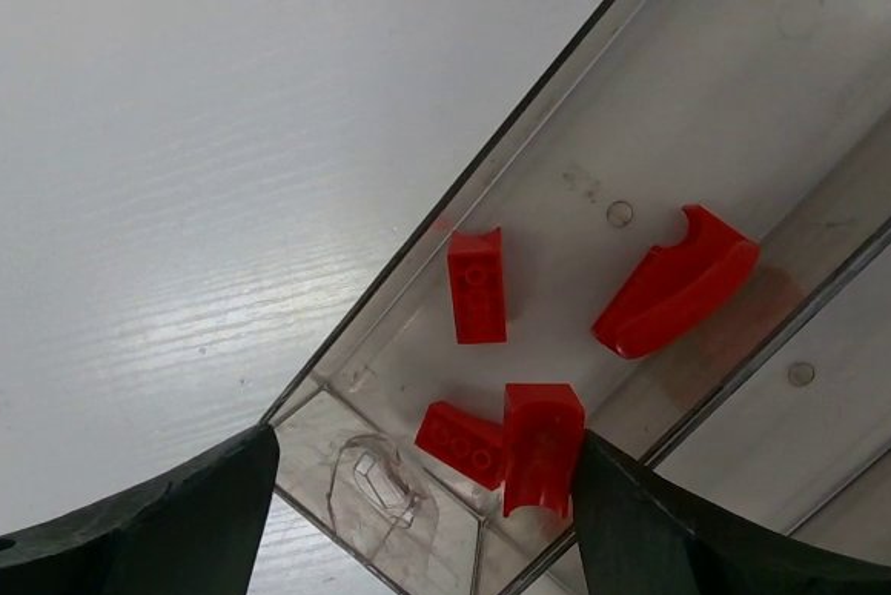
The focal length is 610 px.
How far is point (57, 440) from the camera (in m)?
0.230
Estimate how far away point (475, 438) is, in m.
0.199
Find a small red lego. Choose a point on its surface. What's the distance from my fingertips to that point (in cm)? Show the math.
Where the fingertips would meet: pixel (419, 441), depth ~ 14.9 cm
Small red lego: pixel (461, 438), depth ~ 19.9 cm
Ahead = object depth - fingertip depth = 19.9 - 14.9 = 5.0 cm
Right of the fingertips ~ 1.2 cm
Down from the fingertips ~ 0.6 cm
Straight-line distance = sqrt(ahead**2 + right**2 + down**2) = sqrt(5.0**2 + 1.2**2 + 0.6**2) = 5.2 cm
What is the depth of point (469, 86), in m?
0.185
